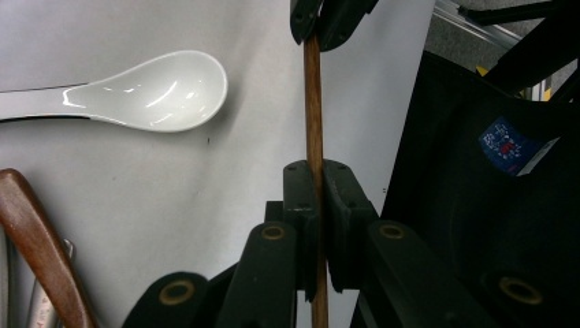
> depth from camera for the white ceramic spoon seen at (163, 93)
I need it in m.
0.151 metres
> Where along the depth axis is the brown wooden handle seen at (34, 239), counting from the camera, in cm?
12.7 centimetres
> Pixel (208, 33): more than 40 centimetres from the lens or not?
No
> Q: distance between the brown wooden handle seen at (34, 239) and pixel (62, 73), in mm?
85 millimetres
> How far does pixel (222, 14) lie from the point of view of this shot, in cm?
18.2 centimetres
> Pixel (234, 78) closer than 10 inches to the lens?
Yes
